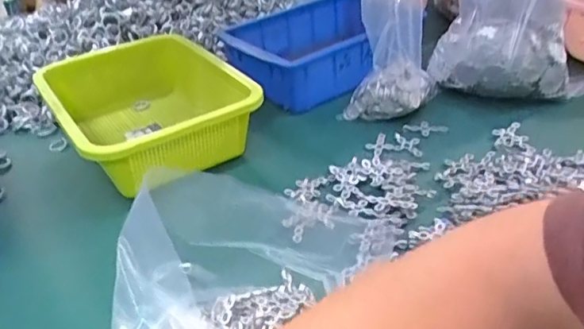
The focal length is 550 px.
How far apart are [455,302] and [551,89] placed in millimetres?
523

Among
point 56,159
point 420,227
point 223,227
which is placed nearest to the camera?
point 223,227

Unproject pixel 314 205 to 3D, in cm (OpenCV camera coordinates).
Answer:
(2.1, 3.8, 50.9)

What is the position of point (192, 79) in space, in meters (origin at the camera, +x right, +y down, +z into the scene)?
(-0.121, -0.103, 0.673)

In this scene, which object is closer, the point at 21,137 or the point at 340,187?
the point at 340,187

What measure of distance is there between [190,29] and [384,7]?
324 mm

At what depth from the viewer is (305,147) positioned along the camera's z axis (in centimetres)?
61.8

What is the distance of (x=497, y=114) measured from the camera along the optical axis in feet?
2.102

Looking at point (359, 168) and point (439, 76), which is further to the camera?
point (439, 76)

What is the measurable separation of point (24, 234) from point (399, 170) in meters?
0.364

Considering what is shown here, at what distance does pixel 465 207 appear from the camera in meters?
0.474

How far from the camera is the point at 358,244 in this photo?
1.523 feet

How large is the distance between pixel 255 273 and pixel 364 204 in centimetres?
15.5

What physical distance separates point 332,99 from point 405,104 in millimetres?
89

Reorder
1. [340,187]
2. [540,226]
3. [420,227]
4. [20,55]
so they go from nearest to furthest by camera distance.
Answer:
[540,226] < [420,227] < [340,187] < [20,55]

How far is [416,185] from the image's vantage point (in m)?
0.526

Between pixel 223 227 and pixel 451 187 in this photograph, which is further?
pixel 451 187

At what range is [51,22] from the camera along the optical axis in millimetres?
759

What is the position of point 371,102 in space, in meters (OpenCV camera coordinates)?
(0.090, -0.071, 0.629)

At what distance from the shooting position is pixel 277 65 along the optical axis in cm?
65.2

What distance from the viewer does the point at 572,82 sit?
2.206 ft

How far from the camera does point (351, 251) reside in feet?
1.514

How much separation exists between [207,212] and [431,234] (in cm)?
20.7
